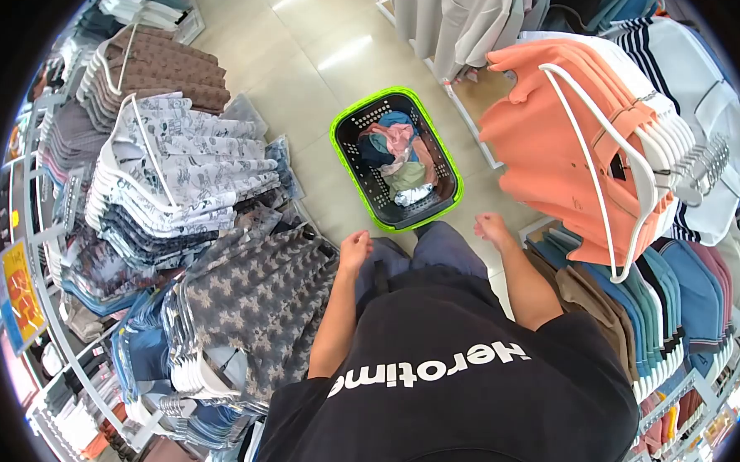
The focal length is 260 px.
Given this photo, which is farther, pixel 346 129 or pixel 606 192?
pixel 346 129

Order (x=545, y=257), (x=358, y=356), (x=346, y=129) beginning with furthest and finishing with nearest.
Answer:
(x=346, y=129)
(x=545, y=257)
(x=358, y=356)

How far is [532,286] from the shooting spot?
406 millimetres

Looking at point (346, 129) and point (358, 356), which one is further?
point (346, 129)

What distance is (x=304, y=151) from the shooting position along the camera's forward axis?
1456 millimetres

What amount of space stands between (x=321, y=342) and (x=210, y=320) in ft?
0.878

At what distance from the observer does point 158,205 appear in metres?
0.440

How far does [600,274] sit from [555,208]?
0.753 ft

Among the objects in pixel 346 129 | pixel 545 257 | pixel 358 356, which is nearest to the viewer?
pixel 358 356

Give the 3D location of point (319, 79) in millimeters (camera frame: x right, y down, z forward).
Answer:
(-312, -923, 1330)

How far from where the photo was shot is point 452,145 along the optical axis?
1.374 m

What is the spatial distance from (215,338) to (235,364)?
80 mm

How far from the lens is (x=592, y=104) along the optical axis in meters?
0.224

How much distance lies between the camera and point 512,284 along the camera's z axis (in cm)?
45.2

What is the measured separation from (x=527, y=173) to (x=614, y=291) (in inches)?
17.51

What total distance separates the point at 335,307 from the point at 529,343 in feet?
1.212

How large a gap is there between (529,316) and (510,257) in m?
0.163

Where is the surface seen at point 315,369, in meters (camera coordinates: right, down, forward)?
(-0.097, 0.235, 0.385)

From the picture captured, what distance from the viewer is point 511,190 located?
0.865 m

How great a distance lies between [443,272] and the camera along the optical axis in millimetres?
516

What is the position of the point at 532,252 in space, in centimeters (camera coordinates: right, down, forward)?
(67.2, 7.6, 89.6)

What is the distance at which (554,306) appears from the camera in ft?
1.165
